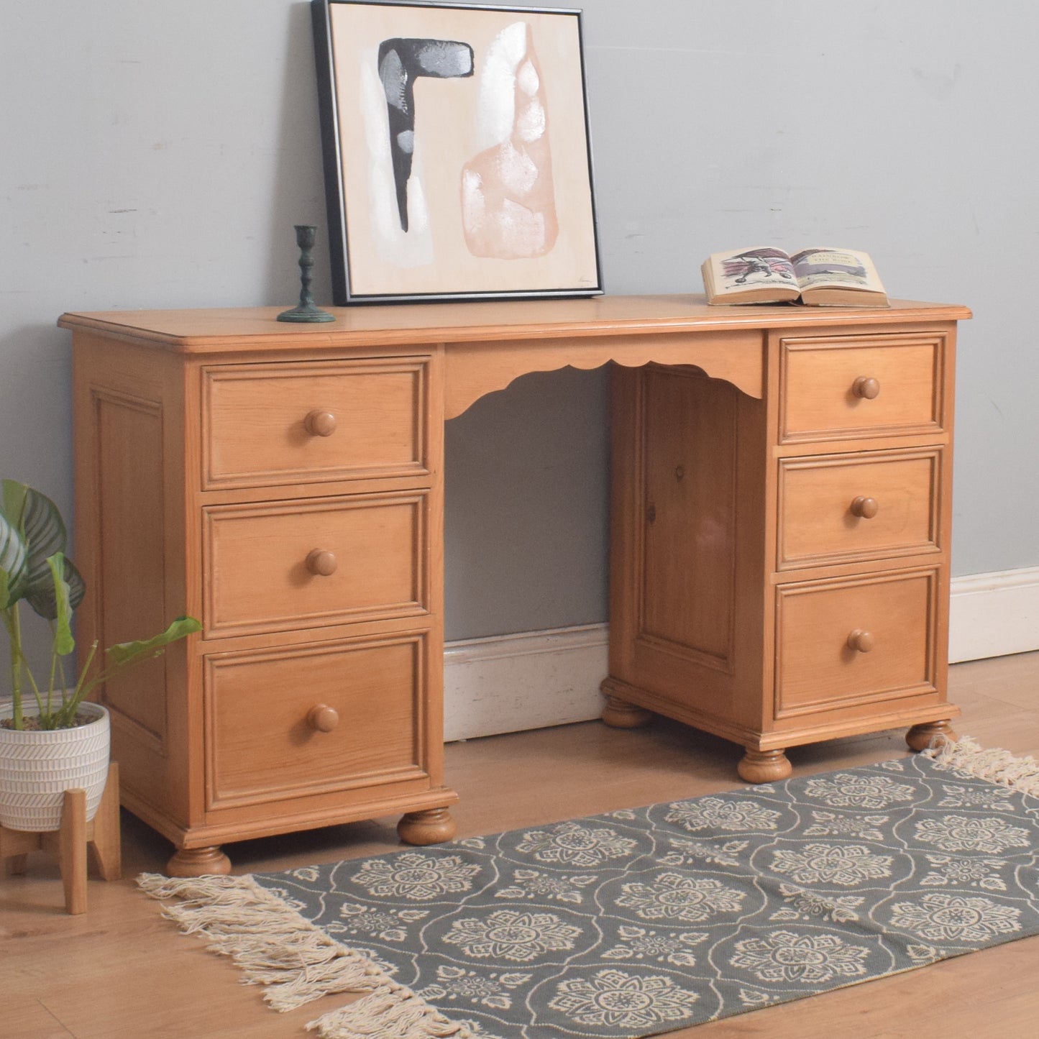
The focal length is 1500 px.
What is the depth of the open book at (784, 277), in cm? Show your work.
Edges: (703, 278), (879, 278)
Real size: about 30.4 cm
Apparent size = 879 - 703 = 176 px
Depth = focal length * real size / apparent size = 1500 * 30.4 / 176 = 259.1 cm
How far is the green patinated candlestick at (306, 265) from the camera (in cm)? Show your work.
Edges: (305, 225), (305, 323)
Real size: about 14.4 cm
Apparent size = 323 - 225 = 98 px
Depth = focal length * real size / apparent size = 1500 * 14.4 / 98 = 220.4 cm
